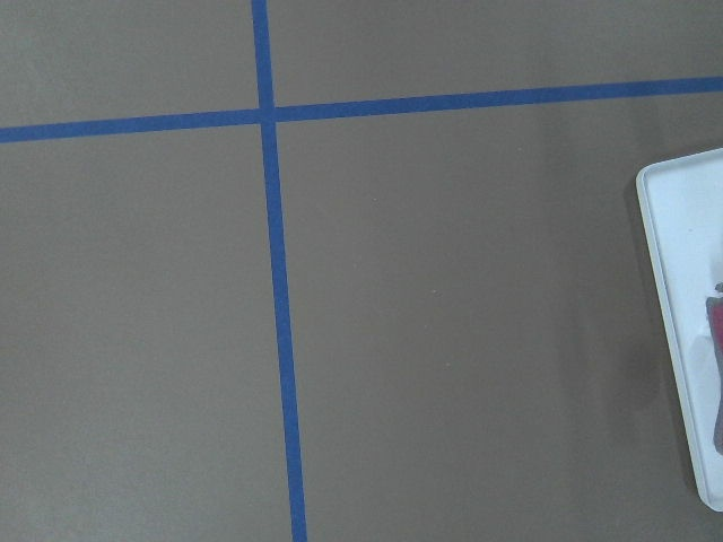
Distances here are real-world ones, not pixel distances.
line length the spot at (78, 261) to the spot at (86, 461):
135mm
the spot at (275, 175) distance from lens:
350mm
depth to the spot at (78, 261):
349mm
distance the spot at (660, 151) to the spot at (580, 174):
57mm
